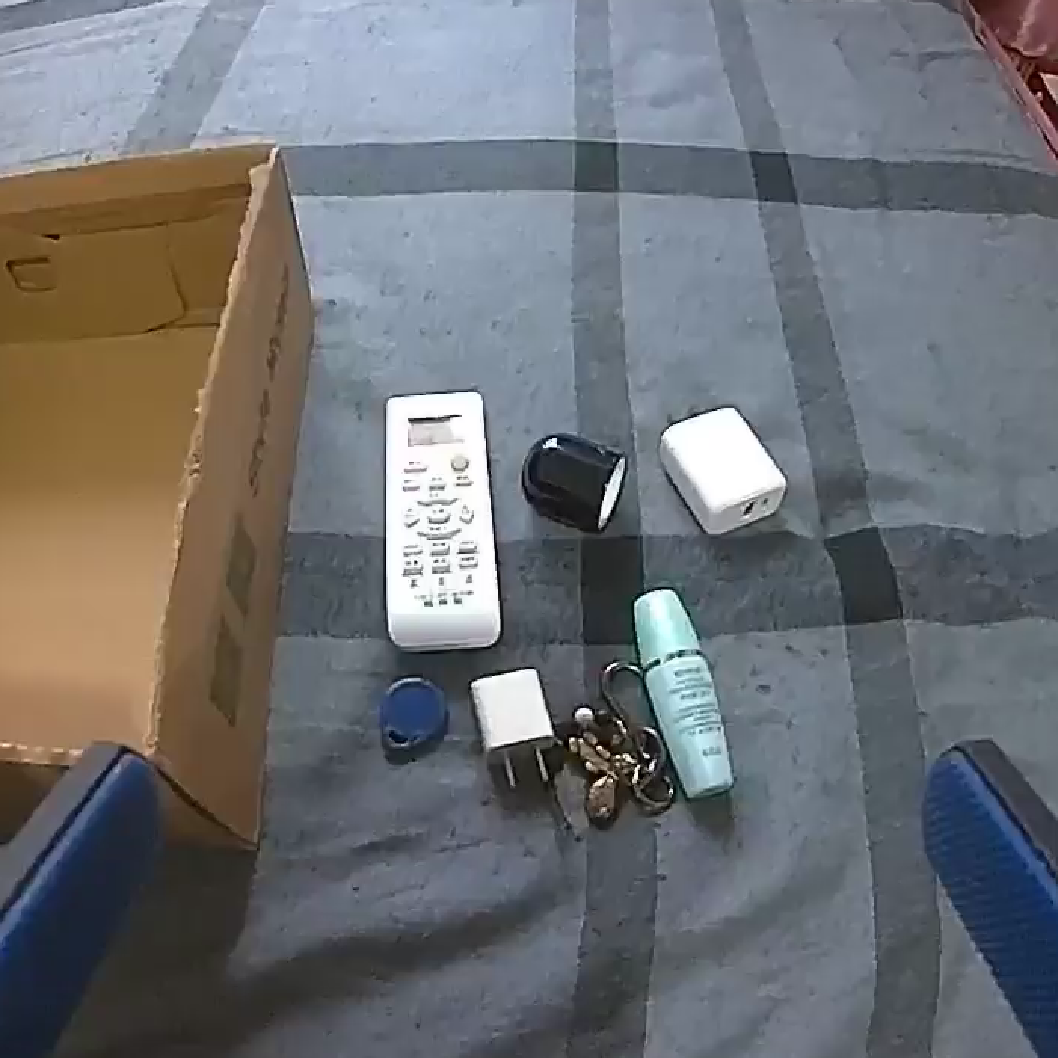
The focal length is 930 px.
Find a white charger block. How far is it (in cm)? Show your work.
Location: (720, 468)
Edge pixels: (688, 417), (756, 522)
Size in the image = √((756 − 688)² + (522 − 417)²) = 125 px
Actual size ≈ 5.9 cm
Distance = focal length × actual size / size in the image = 930 × 5.9 / 125 = 43.9 cm
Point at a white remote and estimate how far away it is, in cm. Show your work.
Location: (439, 515)
Edge pixels: (386, 525), (493, 519)
Size in the image = √((493 − 386)² + (525 − 519)²) = 107 px
Actual size ≈ 4.8 cm
Distance = focal length × actual size / size in the image = 930 × 4.8 / 107 = 41.7 cm
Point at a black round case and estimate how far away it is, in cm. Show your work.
Location: (569, 480)
Edge pixels: (524, 463), (619, 498)
Size in the image = √((619 − 524)² + (498 − 463)²) = 101 px
Actual size ≈ 4.5 cm
Distance = focal length × actual size / size in the image = 930 × 4.5 / 101 = 41.4 cm
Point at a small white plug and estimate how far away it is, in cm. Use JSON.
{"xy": [515, 720], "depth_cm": 35.5}
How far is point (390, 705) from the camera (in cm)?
37.2
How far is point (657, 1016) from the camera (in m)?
0.302
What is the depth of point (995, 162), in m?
0.594
